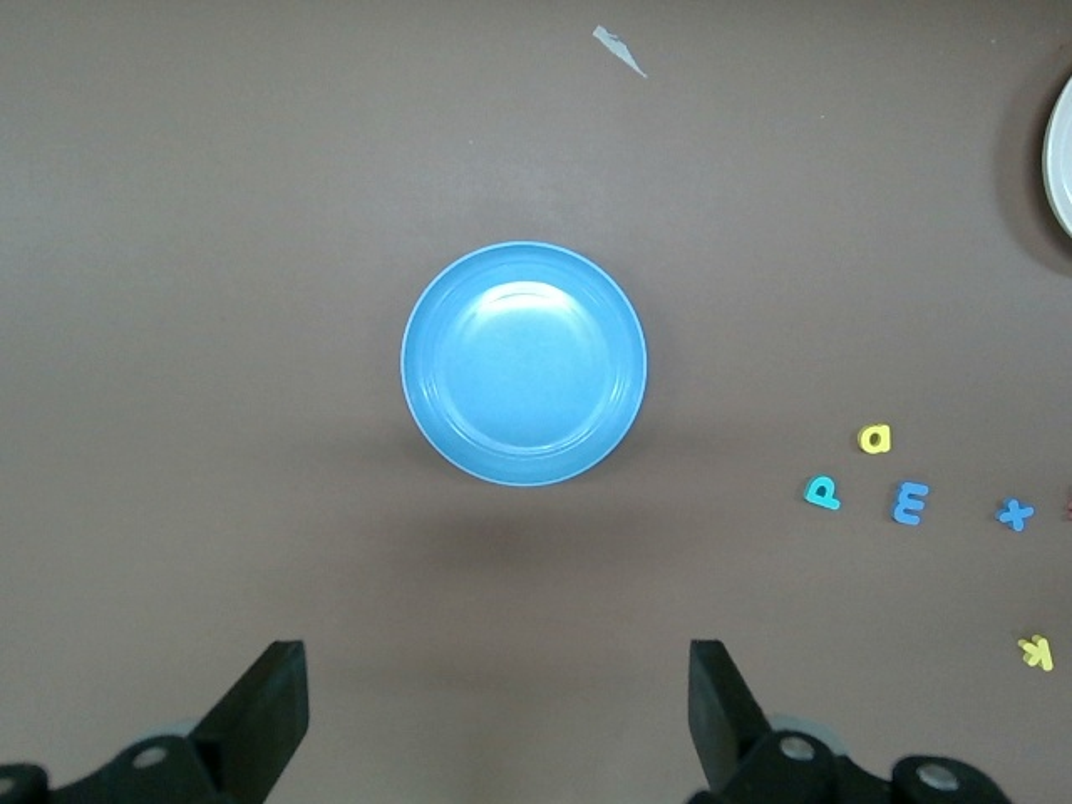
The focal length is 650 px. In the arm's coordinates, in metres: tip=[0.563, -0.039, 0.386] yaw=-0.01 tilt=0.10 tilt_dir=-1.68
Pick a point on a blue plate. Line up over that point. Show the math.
Blue plate: at (523, 365)
Where the gripper would land: (533, 396)
Error right in the image ≈ -0.007 m
Error up in the image ≈ 0.026 m
Image right, in the arm's axes = (cos(yaw), sin(yaw)) = (cos(-0.01), sin(-0.01)) = (1.000, -0.010)
Image up, in the arm's axes = (-sin(yaw), cos(yaw)) = (0.010, 1.000)
Move = error right · image right + error up · image up = -0.007 · (1.000, -0.010) + 0.026 · (0.010, 1.000) = (-0.007, 0.026) m
Goal = tip + move = (0.563, -0.039) + (-0.007, 0.026) = (0.556, -0.013) m
Length of the move = √((-0.007)² + 0.026²) = 0.027 m
Lined up before the move (within 0.02 m)? 0.027 ≥ 0.02, so no
